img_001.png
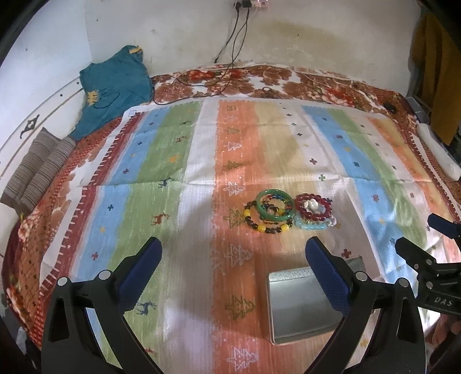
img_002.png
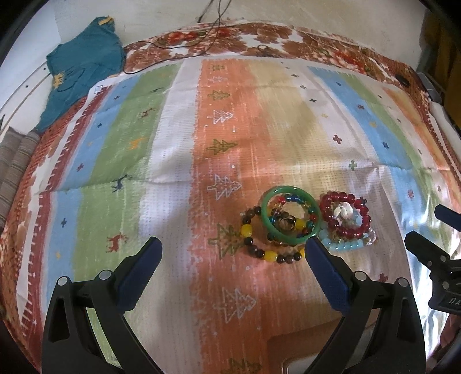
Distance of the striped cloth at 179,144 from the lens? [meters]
Approximately 0.246 metres.
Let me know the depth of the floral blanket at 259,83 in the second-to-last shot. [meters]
Approximately 0.690 metres.
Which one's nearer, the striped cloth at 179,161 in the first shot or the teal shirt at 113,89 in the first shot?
The striped cloth.
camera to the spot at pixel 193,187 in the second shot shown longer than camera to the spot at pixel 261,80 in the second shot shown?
No.
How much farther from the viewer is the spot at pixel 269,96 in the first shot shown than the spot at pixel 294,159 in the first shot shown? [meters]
Approximately 0.250 metres.
